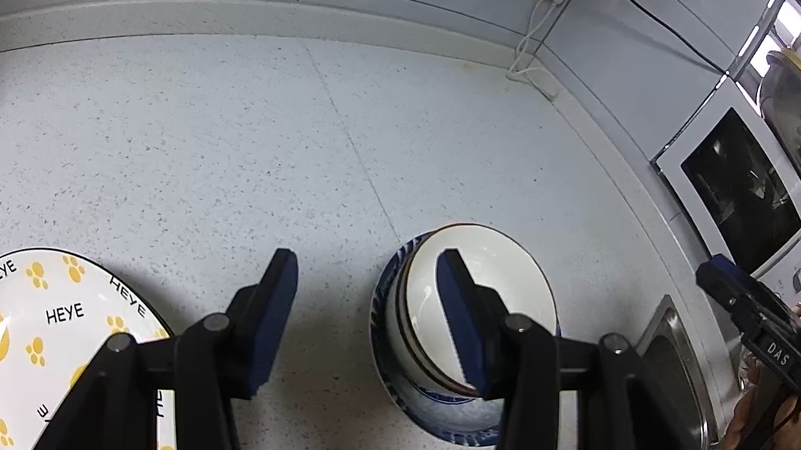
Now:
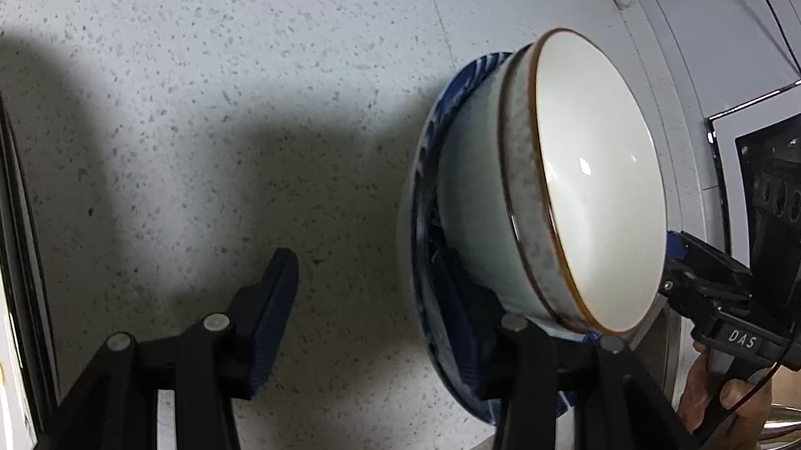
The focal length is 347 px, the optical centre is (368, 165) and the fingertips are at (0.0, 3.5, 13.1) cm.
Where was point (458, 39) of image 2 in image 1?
[398, 219]
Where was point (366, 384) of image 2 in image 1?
[381, 442]
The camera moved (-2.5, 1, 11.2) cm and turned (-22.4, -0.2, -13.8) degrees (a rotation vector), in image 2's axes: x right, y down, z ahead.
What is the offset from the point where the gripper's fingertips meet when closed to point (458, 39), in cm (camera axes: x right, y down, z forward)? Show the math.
Same point in image 1: (398, 219)
Lens distortion: too large to triangulate
Depth by eye ≈ 20.2 cm
Right of the camera ≈ 5.6 cm
Down from the camera ≈ -7.9 cm
Offset = (right, down, depth) − fingertips = (5.6, -7.9, 20.2) − (0.0, 3.5, 13.1) = (5.6, -11.4, 7.1) cm
Between the fingers? no
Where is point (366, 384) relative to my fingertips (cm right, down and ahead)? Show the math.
Same point in image 1: (381, 442)
Lens distortion: too large to triangulate
Depth by eye ≈ 12.5 cm
Right of the camera ≈ -0.1 cm
Down from the camera ≈ 9.3 cm
Offset = (right, down, depth) − fingertips = (-0.1, 9.3, 12.5) − (0.0, 3.5, 13.1) = (-0.1, 5.8, -0.6) cm
Between the fingers? no
